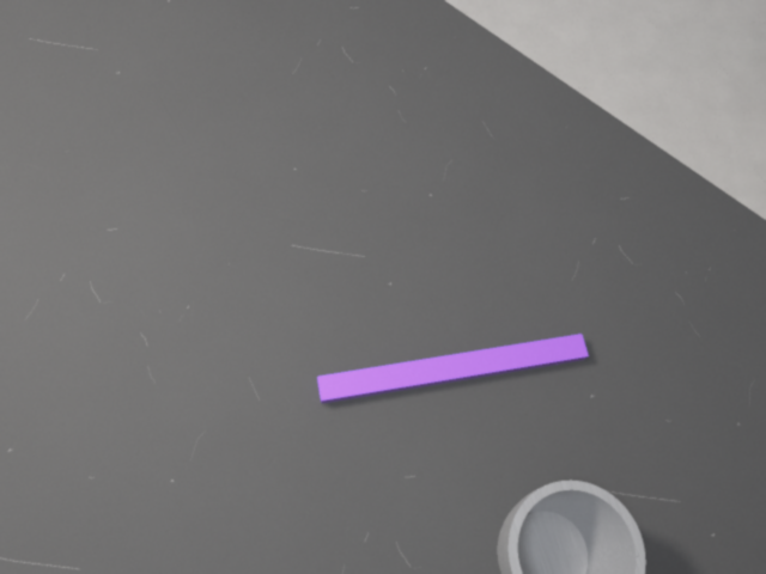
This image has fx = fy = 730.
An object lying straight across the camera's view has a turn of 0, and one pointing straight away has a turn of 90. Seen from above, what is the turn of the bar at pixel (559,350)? 11 degrees
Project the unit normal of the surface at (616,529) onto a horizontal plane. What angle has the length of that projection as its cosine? 3 degrees
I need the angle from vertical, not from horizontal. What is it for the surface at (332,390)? 90 degrees
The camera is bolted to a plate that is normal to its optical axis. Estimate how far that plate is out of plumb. 68 degrees
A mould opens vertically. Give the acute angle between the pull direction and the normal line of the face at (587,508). 83 degrees
